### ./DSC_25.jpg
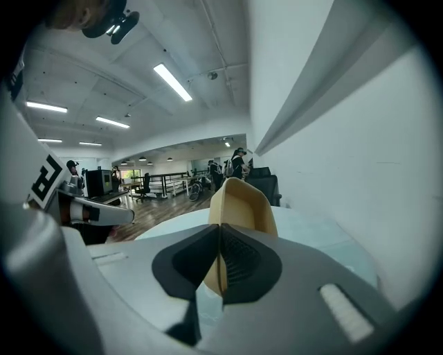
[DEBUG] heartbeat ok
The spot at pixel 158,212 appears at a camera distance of 2.54m.
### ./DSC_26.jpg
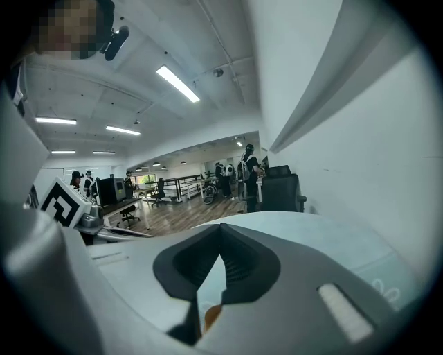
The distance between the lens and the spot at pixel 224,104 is 3.11m.
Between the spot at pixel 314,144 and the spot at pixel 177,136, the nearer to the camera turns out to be the spot at pixel 314,144.
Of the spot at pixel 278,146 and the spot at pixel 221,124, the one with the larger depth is the spot at pixel 221,124.
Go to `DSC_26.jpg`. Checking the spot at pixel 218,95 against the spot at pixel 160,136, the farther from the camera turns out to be the spot at pixel 160,136.
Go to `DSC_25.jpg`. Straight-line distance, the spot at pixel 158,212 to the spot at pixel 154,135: 3.19m.
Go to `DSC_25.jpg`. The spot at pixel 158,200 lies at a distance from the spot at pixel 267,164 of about 3.81m.
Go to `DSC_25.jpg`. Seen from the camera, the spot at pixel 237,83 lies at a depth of 2.05m.
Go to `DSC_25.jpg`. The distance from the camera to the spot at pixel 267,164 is 2.02m.
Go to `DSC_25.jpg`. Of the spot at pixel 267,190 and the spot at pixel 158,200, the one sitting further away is the spot at pixel 158,200.
